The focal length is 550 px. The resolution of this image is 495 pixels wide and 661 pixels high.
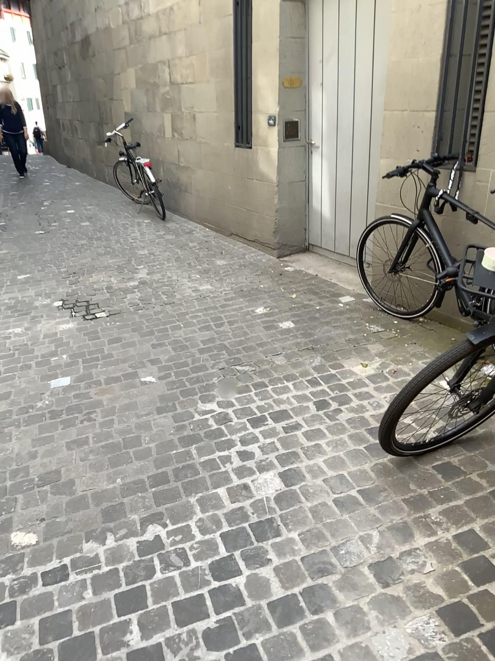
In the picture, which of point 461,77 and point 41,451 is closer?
point 41,451

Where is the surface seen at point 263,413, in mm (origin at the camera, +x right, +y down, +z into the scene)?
(82, 442, 2701)

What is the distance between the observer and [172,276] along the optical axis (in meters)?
4.78

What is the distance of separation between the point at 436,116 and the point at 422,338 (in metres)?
1.34

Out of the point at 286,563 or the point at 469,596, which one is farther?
the point at 286,563

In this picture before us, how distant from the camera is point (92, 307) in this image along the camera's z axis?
13.8 ft

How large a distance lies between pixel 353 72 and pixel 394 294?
5.79ft

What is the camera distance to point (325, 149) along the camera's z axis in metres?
4.75

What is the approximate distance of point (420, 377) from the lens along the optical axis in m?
1.92

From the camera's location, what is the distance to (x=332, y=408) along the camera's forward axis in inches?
106

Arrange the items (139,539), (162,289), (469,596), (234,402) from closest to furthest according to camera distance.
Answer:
(469,596) < (139,539) < (234,402) < (162,289)

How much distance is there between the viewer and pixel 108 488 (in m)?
2.27

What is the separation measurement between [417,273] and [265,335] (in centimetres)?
115

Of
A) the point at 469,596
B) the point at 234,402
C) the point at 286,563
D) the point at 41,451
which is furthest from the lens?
the point at 234,402

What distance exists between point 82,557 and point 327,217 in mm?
3736

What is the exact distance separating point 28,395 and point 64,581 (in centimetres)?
140

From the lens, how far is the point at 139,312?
4039 mm

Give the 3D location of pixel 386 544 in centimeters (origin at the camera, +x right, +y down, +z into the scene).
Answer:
(48, 76, 189)

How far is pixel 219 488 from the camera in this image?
2225mm

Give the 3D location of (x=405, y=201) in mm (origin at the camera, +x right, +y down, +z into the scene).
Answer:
(1065, -818, 3689)

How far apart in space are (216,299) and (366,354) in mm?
1420

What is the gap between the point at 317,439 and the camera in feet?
8.12

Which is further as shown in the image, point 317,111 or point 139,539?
point 317,111
